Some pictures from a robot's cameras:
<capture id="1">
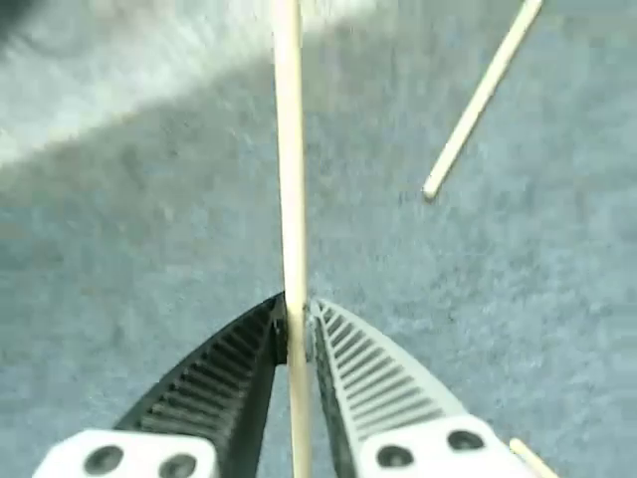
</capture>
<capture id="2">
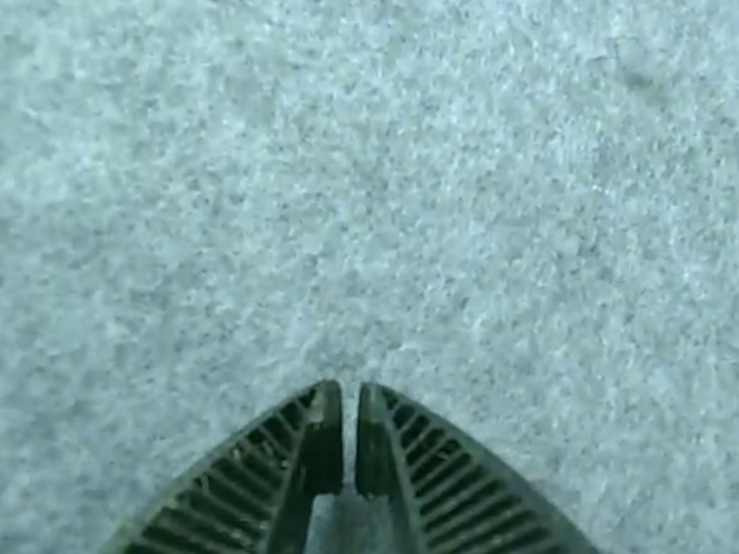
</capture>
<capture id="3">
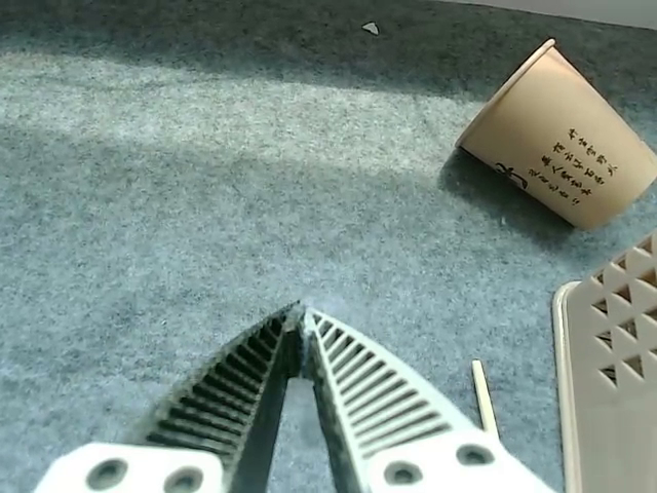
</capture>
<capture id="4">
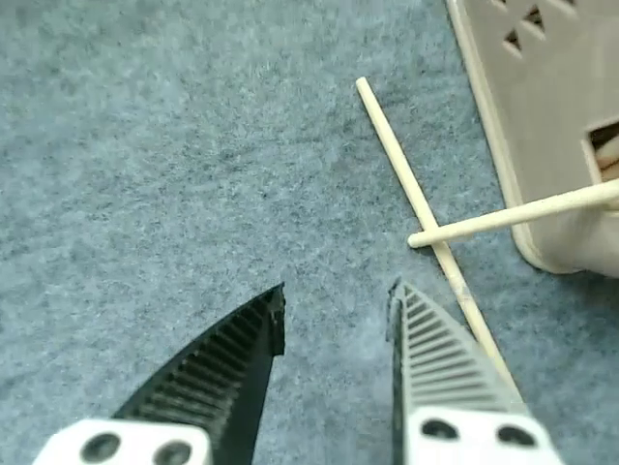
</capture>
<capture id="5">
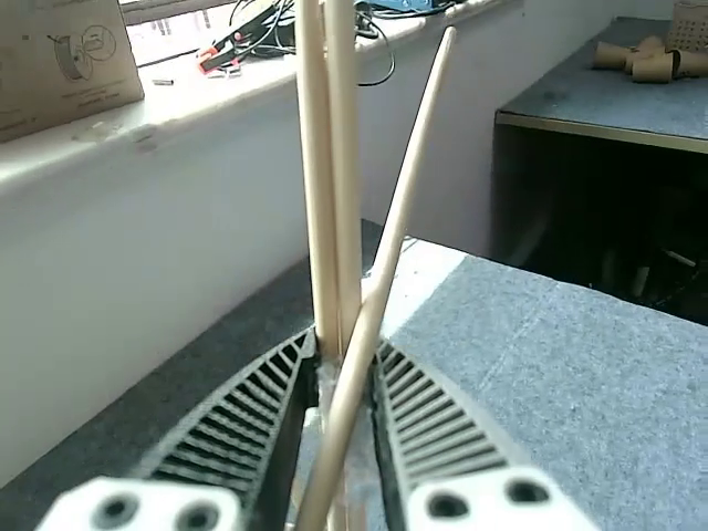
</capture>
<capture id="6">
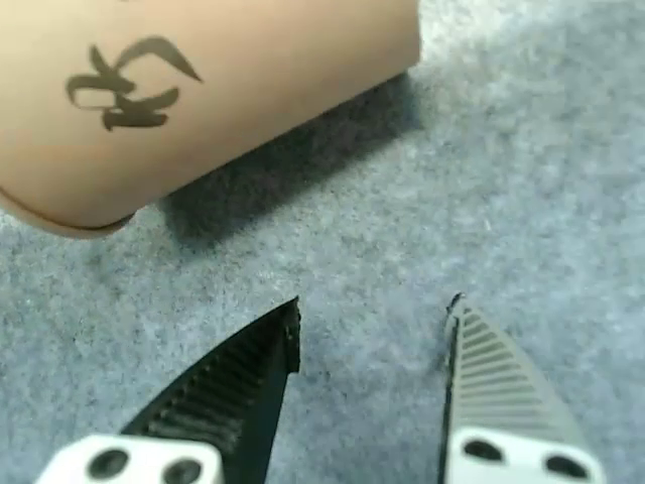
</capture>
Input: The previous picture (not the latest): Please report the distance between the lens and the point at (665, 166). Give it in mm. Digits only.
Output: 1447
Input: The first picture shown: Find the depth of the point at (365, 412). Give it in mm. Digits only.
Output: 89
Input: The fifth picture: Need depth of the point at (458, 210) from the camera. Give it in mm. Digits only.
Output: 1144
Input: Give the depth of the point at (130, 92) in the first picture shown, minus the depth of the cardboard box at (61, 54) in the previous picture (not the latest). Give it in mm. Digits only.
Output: -215
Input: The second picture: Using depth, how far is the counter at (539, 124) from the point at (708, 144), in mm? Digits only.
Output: 50
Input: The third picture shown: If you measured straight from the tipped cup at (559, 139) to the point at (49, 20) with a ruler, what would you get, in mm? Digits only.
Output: 309
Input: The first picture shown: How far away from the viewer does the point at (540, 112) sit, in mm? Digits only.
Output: 172
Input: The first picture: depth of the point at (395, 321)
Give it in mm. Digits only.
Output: 207
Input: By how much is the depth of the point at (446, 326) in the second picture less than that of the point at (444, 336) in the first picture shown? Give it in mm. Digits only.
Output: 54
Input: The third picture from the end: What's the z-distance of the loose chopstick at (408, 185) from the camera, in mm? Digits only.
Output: 167
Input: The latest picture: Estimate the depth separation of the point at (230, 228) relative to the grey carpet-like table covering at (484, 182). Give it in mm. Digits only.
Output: 23
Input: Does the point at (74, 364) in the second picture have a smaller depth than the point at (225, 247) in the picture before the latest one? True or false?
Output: true
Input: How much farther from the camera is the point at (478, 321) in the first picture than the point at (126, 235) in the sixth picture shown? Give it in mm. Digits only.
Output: 48
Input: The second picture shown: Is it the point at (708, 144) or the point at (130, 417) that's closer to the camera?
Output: point at (130, 417)
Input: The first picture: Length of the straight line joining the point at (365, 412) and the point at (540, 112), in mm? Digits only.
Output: 140
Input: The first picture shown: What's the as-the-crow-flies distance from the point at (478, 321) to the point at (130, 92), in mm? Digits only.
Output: 186
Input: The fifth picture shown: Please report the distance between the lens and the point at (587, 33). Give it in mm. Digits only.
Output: 1580
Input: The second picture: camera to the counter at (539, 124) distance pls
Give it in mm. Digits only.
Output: 161
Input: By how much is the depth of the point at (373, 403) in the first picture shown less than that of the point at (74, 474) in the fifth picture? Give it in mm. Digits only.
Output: 355
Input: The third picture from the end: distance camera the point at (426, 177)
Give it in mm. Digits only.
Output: 169
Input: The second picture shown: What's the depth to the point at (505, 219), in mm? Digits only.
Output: 155
